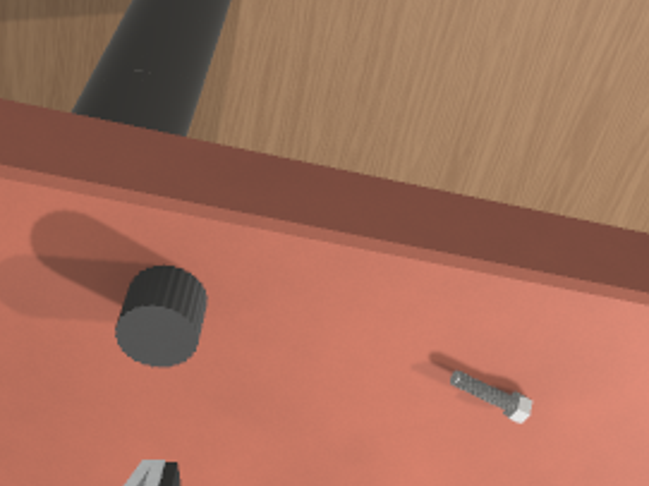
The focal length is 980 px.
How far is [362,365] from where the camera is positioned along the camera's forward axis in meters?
0.23

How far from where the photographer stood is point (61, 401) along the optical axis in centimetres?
24.4

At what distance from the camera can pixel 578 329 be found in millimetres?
224

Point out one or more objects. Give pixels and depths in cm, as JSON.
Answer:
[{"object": "cap", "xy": [161, 317], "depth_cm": 20.9}, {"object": "bolt", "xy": [494, 396], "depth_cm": 23.1}]

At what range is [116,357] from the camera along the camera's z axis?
0.772ft

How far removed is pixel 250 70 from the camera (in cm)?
116.6
